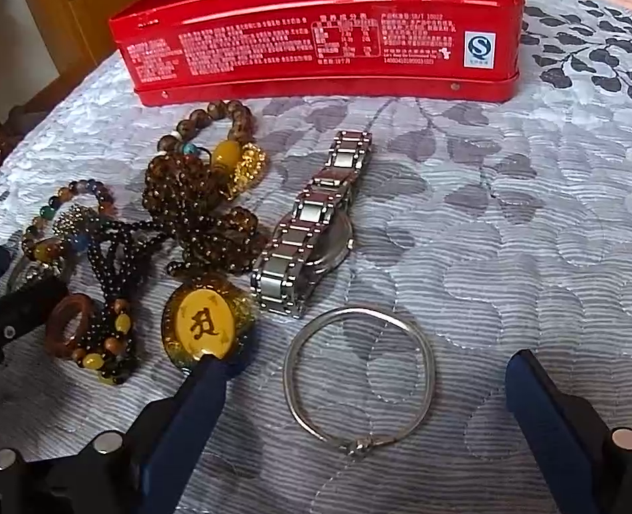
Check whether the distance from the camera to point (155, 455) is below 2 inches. No.
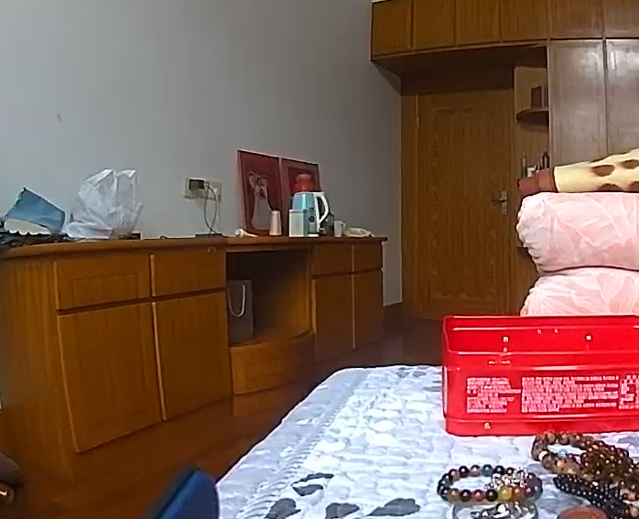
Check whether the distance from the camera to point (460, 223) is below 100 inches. No.
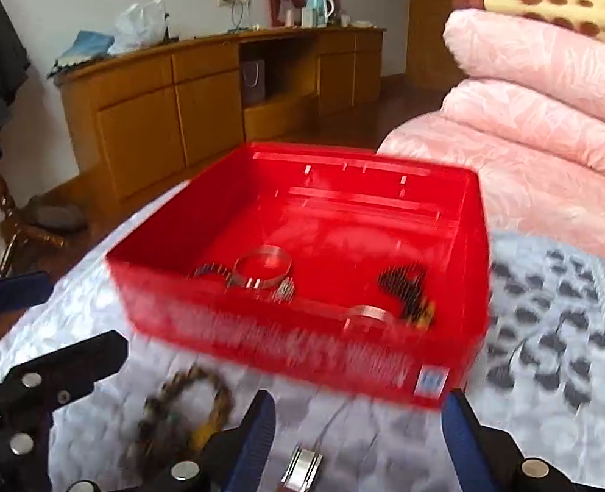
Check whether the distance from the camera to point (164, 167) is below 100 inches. Yes.
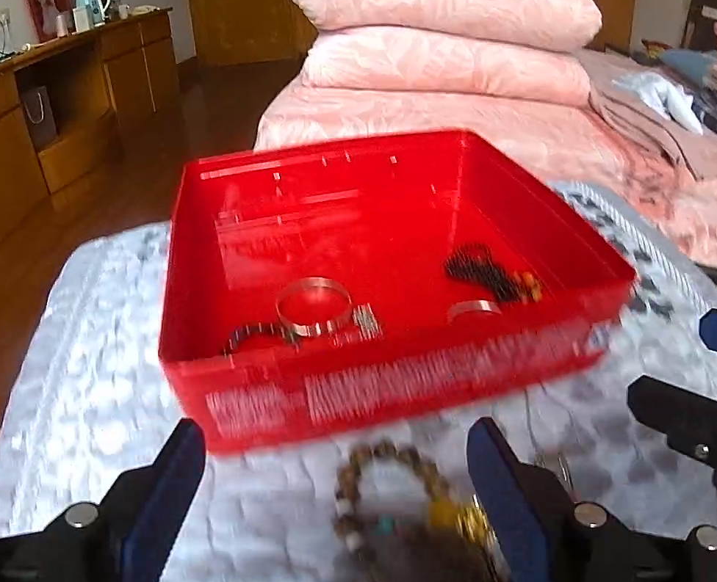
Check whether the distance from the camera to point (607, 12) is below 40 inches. No.
